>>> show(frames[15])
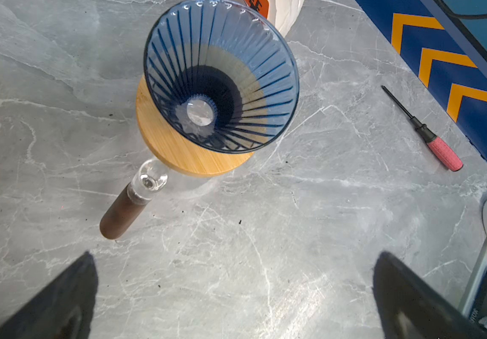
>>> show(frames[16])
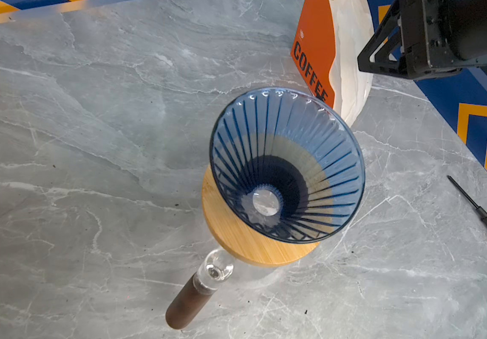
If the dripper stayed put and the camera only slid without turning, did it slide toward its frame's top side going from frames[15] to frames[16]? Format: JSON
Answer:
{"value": "yes"}
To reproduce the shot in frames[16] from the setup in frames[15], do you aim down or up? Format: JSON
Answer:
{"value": "up"}
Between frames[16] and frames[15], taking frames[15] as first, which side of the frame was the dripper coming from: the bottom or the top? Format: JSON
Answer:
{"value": "the top"}
